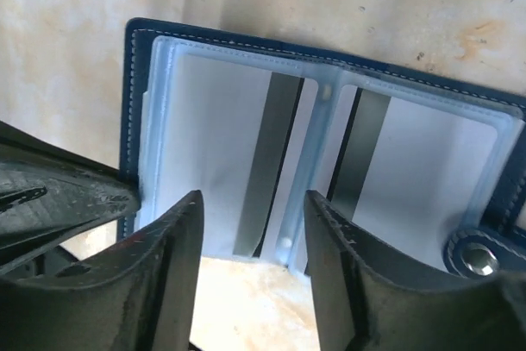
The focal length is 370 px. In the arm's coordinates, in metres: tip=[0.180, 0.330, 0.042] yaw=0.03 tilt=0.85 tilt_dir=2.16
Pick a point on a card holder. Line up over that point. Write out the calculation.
Card holder: at (265, 118)
Spot straight below the gripper: (264, 192)
Gap right in the picture ≈ 0.003 m
Gap up in the picture ≈ 0.031 m
Picture right, in the arm's axes = (cos(yaw), sin(yaw)) = (cos(0.03), sin(0.03)) = (1.000, 0.030)
Picture up, in the arm's axes = (-sin(yaw), cos(yaw)) = (-0.030, 1.000)
Move = gap right × picture right + gap up × picture up = 0.003 × (1.000, 0.030) + 0.031 × (-0.030, 1.000) = (0.002, 0.031) m
Goal = tip + move = (0.180, 0.330) + (0.002, 0.031) = (0.182, 0.361) m
Distance to move = √(0.002² + 0.031²) = 0.031 m
Already lined up (within 0.02 m)? 0.031 ≥ 0.02, so no
